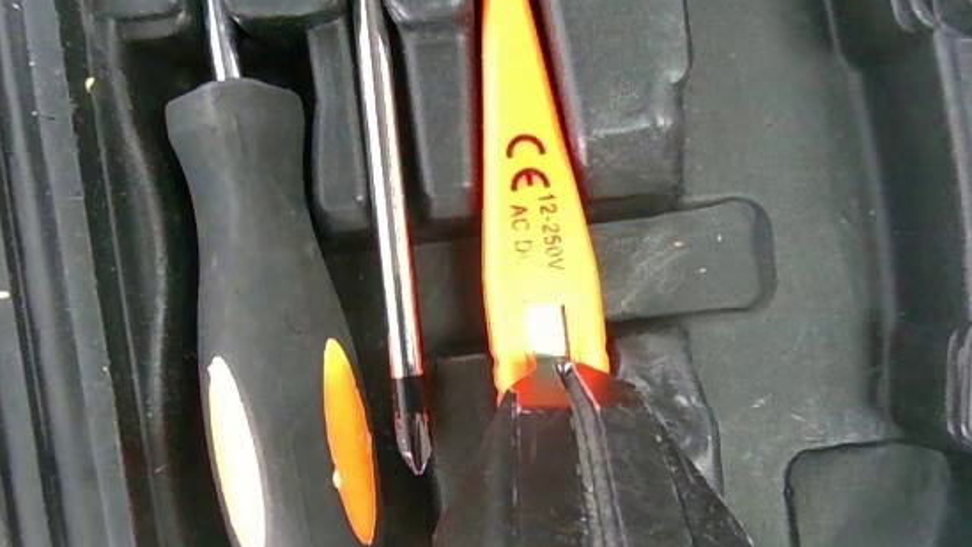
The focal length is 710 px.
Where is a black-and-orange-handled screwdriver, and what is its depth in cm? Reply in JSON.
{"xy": [282, 399], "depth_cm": 9.7}
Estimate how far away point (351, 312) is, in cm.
11.1
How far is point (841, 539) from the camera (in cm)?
11.8
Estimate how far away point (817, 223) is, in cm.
11.7
